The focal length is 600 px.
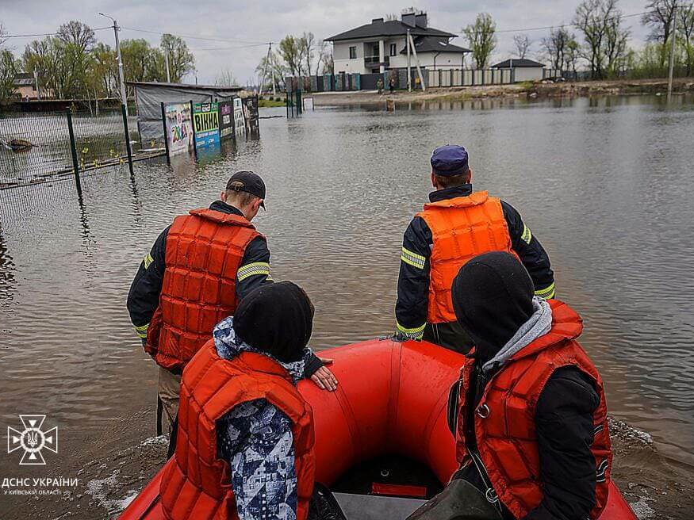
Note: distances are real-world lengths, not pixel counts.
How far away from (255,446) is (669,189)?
11278mm

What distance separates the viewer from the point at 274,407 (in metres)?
1.74

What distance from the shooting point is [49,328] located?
5.76 meters

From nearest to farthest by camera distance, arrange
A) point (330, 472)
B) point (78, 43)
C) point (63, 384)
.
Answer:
1. point (330, 472)
2. point (63, 384)
3. point (78, 43)

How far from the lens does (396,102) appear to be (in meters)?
50.2

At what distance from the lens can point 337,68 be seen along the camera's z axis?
71.5 metres

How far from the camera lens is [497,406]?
5.71ft

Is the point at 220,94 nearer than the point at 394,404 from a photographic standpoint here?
No

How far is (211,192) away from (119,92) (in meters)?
35.5

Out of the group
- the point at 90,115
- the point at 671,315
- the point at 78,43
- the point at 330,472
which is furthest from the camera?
the point at 78,43

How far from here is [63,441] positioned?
13.2 ft

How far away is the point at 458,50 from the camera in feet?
227

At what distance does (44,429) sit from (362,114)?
36762mm

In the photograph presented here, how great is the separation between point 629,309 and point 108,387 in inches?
189

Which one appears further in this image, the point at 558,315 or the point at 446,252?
the point at 446,252

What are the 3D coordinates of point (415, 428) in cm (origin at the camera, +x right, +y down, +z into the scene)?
(35, 86, 307)

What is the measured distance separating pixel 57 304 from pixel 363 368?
4.48 meters

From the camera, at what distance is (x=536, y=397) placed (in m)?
1.64

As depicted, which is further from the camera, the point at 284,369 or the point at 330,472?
the point at 330,472

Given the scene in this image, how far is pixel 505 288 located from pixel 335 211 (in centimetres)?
871

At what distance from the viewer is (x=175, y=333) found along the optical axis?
3.05m

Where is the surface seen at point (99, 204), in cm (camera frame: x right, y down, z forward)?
(-457, -102, 1117)

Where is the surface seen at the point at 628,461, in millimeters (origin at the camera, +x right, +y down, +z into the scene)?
(1723, 1235, 3637)
